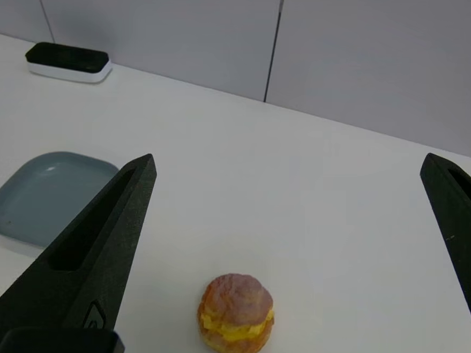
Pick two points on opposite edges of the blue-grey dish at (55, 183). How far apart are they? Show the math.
Physical size ≈ 12.9 cm
Edge pixels: (6, 235), (82, 155)
Apparent size = √((82 − 6)² + (235 − 155)²) = 110 px
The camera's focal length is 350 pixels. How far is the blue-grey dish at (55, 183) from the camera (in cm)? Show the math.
Depth = focal length × physical size ÷ apparent size = 350 × 12.9 ÷ 110 = 41.0 cm
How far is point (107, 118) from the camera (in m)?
0.537
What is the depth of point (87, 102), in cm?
55.7
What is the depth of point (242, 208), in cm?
45.9
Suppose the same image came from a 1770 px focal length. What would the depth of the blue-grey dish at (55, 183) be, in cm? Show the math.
Depth = focal length × physical size ÷ apparent size = 1770 × 12.9 ÷ 110 = 207.6 cm
